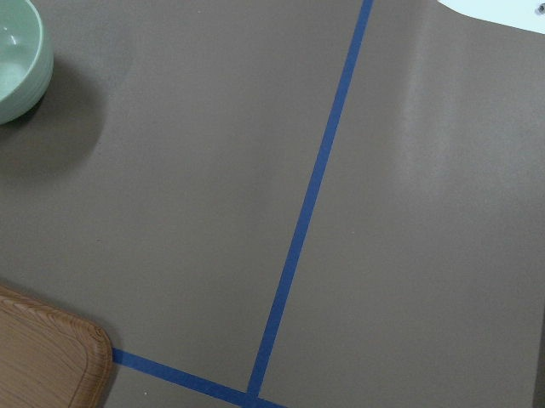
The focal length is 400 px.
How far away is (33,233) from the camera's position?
342 millimetres

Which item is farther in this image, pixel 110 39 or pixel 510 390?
pixel 110 39

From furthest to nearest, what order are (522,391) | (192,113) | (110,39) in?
(110,39) > (192,113) > (522,391)

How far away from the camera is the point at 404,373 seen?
304 mm

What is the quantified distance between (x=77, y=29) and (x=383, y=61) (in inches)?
12.10

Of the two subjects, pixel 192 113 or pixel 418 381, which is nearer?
pixel 418 381

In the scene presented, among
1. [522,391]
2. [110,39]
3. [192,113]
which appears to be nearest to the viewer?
[522,391]

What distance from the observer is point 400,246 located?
33.1 centimetres

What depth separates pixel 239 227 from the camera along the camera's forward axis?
33.9cm

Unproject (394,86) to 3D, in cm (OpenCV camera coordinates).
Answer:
(11.5, -11.3, 37.3)

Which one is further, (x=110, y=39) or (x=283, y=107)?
(x=110, y=39)

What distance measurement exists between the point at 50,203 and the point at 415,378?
13.26 inches

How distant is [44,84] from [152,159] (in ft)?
0.38

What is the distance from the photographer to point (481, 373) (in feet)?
0.99

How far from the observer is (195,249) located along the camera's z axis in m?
0.34

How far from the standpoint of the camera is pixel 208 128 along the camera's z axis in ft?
1.20

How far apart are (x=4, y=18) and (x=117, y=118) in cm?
14.5

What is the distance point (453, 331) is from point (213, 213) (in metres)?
0.22

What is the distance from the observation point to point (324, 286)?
32.3 centimetres

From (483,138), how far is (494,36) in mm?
112

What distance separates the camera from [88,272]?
13.05 inches

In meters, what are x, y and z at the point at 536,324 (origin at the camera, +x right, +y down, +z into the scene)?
(0.208, 0.093, 0.310)

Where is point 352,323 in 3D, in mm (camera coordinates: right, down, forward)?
(64, 93, 315)
